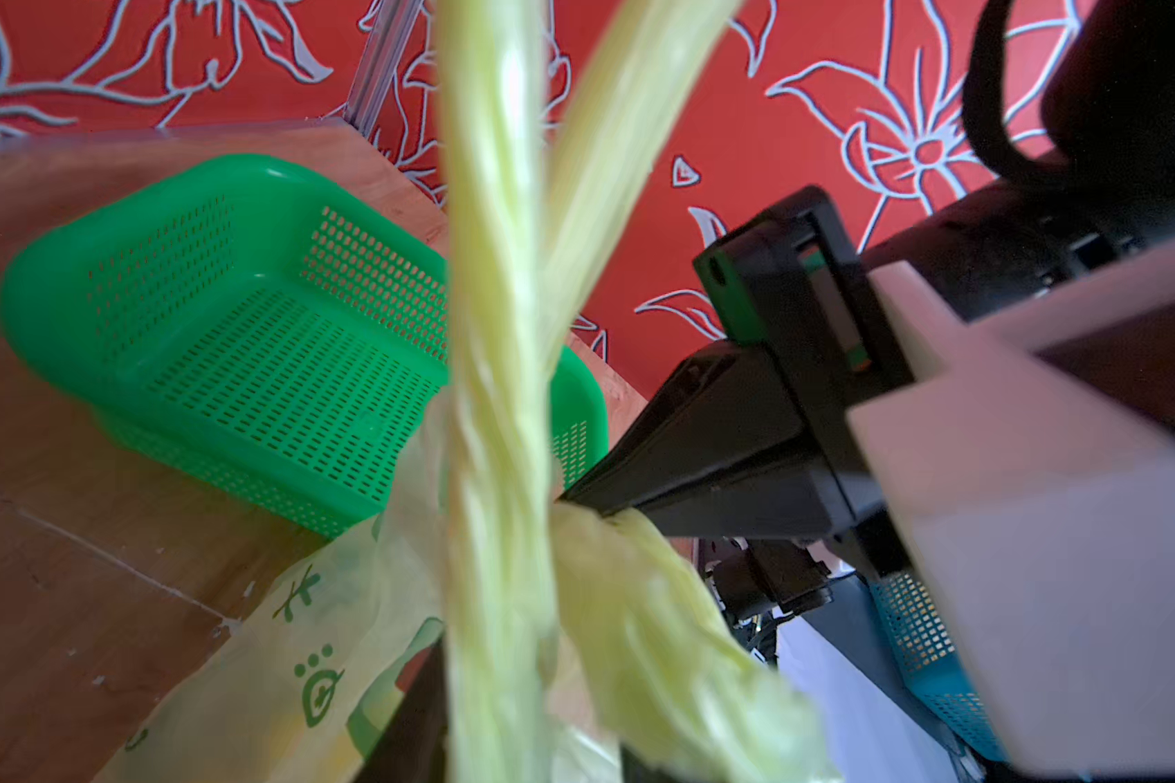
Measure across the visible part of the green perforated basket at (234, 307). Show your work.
Actual size ≈ 24.1 cm
Edges: (160, 460), (304, 168)
Size in the image = √((304 - 160)² + (460 - 168)²) = 326 px
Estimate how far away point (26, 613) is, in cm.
22.5
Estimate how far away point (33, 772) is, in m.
0.201
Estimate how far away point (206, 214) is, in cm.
33.1
